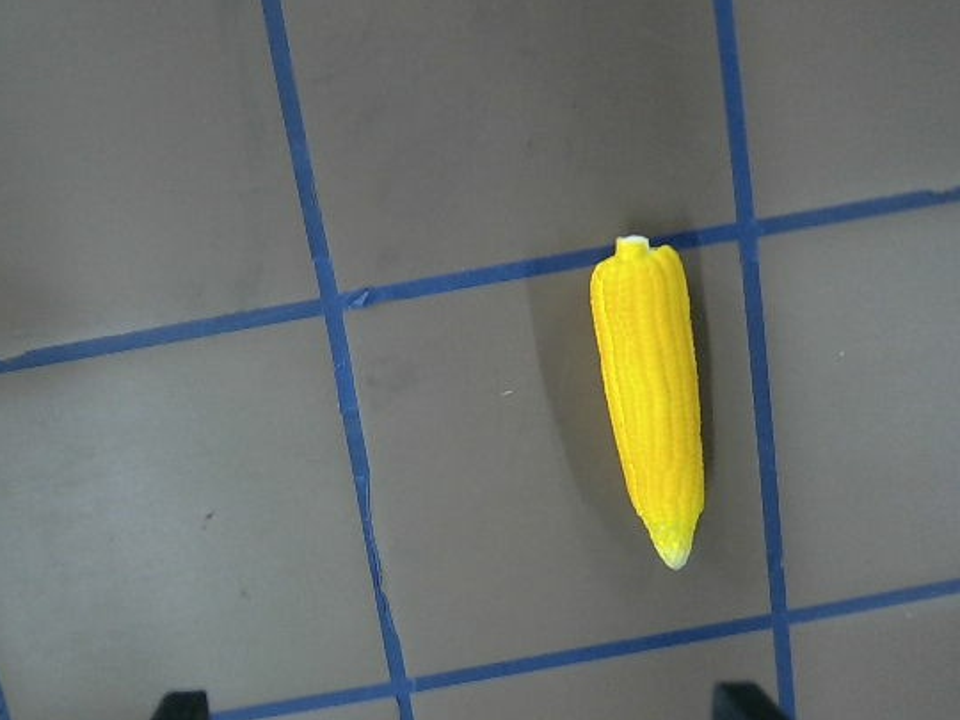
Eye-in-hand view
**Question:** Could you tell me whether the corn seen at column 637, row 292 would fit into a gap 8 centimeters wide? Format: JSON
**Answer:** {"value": true}

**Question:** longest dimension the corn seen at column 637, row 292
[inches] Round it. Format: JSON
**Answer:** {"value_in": 7}

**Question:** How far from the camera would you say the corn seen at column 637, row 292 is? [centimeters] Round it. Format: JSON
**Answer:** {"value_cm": 42}

